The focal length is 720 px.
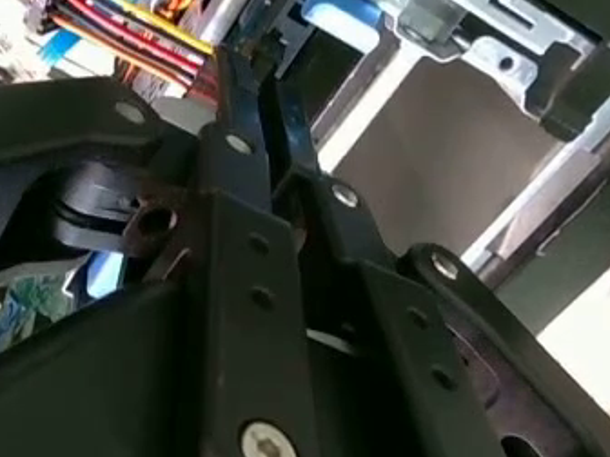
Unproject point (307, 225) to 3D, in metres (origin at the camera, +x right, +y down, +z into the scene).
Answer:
(0.000, -0.001, 0.128)

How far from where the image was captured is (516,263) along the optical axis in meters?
0.176

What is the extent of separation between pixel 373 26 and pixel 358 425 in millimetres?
87

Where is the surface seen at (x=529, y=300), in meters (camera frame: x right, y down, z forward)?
(0.052, 0.016, 0.180)

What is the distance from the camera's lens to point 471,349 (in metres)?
0.118

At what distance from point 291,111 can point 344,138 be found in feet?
0.072

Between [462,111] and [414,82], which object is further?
[414,82]

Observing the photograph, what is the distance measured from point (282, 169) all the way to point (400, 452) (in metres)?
0.070

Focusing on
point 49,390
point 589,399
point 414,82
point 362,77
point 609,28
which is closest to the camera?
point 49,390

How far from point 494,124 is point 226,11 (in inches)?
3.86

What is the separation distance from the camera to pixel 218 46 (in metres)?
0.157

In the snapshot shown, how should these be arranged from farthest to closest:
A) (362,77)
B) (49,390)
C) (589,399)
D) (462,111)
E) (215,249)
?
(462,111)
(362,77)
(589,399)
(215,249)
(49,390)

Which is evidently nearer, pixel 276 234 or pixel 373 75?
pixel 276 234

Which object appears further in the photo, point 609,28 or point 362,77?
point 362,77

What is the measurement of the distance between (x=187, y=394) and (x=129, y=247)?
47mm

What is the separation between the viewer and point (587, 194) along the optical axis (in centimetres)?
16.6

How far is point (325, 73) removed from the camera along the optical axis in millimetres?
162

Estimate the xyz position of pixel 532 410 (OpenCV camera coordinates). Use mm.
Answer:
(31, 25, 110)

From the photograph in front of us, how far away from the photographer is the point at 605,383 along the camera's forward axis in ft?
1.515

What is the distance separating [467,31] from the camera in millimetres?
157

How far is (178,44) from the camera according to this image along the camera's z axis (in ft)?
0.494

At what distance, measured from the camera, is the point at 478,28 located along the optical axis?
15.7 cm

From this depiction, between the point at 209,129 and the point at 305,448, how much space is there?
7.1 centimetres
